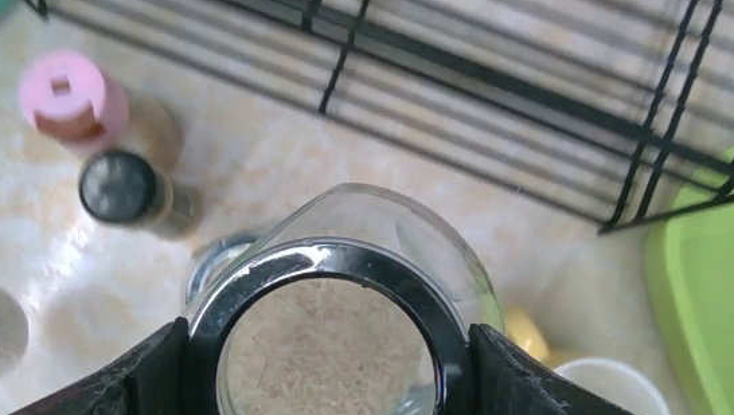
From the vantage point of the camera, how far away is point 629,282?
404 millimetres

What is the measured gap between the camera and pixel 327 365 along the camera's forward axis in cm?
12.7

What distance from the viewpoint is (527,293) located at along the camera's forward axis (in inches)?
15.77

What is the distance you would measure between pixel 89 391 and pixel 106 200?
22.5 centimetres

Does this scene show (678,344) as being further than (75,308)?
No

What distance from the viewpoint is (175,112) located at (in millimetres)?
412

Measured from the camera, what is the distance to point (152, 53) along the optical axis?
415 millimetres

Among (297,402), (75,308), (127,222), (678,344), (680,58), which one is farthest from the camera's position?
(680,58)

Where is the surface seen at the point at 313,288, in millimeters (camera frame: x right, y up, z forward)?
(-12, -18, 128)

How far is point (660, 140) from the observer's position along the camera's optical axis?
0.250m

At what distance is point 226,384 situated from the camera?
0.126 metres

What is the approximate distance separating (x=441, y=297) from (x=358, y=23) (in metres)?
0.167

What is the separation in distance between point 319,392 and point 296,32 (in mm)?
338

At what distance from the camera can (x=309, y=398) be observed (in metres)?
0.127

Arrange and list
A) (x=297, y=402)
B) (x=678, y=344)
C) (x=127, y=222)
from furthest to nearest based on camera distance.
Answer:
(x=678, y=344), (x=127, y=222), (x=297, y=402)

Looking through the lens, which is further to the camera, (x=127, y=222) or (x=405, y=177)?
(x=405, y=177)

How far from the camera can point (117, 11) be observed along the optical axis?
41.7 centimetres

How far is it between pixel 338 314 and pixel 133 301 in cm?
30.9

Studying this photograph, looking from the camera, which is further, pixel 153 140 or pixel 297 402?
pixel 153 140

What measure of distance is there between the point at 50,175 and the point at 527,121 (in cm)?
33.7

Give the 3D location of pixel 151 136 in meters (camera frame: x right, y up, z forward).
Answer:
(-0.136, 0.045, 0.365)

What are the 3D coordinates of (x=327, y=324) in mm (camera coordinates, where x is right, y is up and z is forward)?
(-9, -26, 128)
